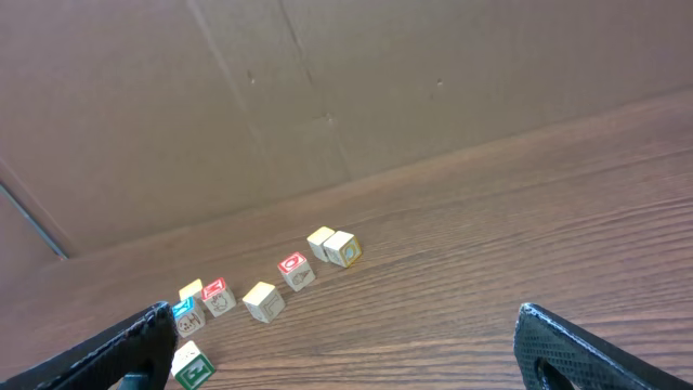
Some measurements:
The white block located at (263, 301) width?
[A] 0.7 cm
[B] 1.3 cm
[C] 2.3 cm
[D] 4.1 cm
Answer: D
How far back from the lens is the white block located at (263, 301)?
[A] 24.4 cm
[B] 15.3 cm
[C] 9.6 cm
[D] 38.8 cm
Answer: D
